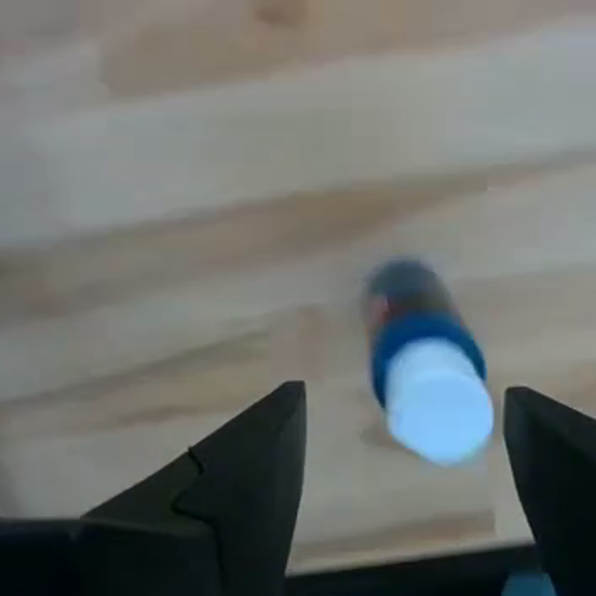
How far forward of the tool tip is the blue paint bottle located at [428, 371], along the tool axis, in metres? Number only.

0.031

